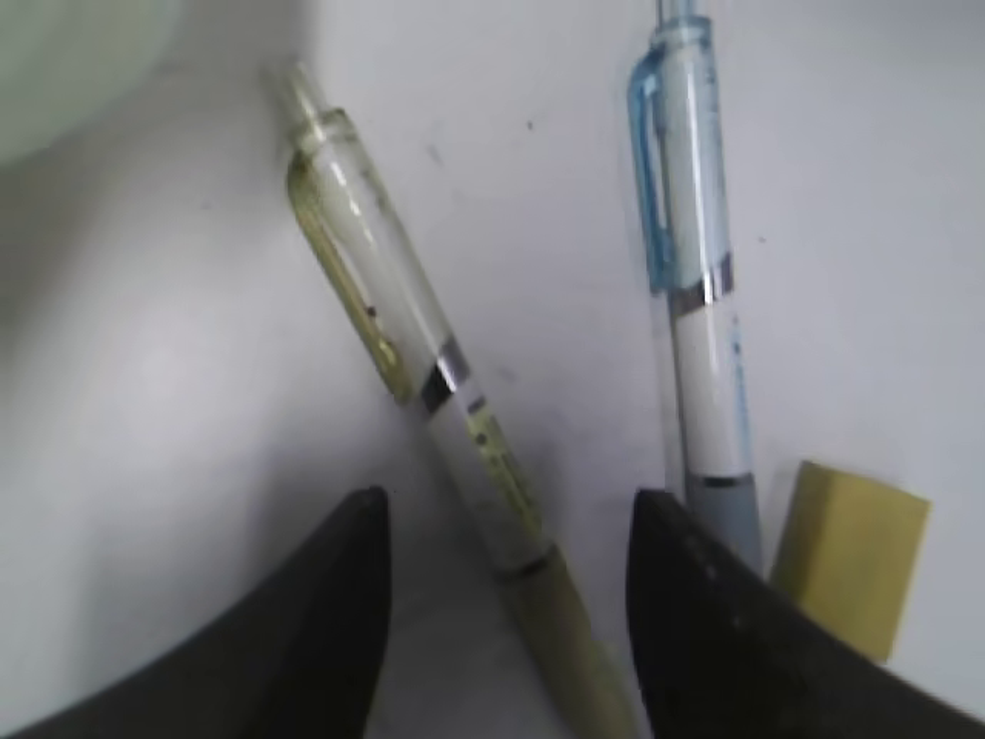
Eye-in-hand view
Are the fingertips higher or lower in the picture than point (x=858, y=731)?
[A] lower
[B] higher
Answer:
[B]
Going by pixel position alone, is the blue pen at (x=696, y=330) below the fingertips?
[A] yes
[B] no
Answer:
[B]
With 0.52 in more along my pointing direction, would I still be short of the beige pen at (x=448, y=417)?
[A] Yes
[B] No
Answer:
[A]
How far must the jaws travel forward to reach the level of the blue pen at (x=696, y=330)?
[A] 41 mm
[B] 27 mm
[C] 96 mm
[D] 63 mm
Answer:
[A]
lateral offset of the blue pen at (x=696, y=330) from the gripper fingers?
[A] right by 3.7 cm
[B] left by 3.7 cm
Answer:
[A]
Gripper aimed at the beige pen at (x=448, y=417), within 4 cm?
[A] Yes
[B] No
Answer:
[A]
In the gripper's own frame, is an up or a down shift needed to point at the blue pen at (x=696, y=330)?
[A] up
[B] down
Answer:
[A]
